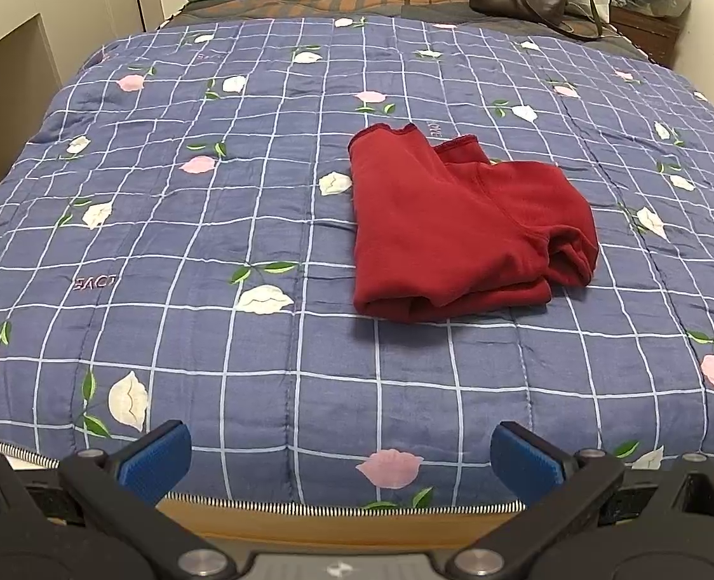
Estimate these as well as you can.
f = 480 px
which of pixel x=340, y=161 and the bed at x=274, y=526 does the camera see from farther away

Pixel x=340, y=161

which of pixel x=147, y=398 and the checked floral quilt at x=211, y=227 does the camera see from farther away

The checked floral quilt at x=211, y=227

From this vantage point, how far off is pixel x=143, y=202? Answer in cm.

Roughly 55.8 cm

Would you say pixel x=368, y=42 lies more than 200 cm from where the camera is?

No

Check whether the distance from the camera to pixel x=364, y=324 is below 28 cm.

No

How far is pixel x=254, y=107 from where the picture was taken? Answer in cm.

Roughly 71.4 cm

